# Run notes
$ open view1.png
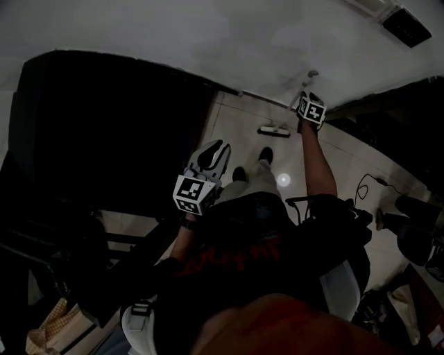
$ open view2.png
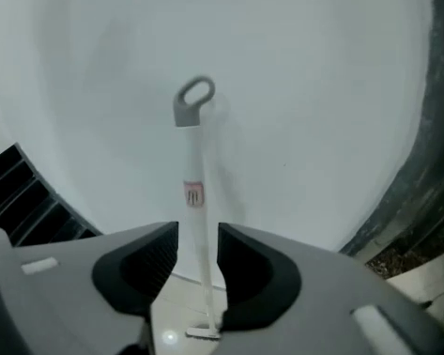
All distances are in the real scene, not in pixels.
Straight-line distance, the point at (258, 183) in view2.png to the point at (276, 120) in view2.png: 75 millimetres.
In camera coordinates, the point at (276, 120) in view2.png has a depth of 139 millimetres.
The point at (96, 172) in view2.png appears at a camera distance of 227 millimetres.
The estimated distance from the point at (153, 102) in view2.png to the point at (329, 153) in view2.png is 222 millimetres.
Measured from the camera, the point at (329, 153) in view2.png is 145 millimetres away.
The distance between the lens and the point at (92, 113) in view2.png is 172 millimetres.
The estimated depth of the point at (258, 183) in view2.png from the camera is 172 millimetres.
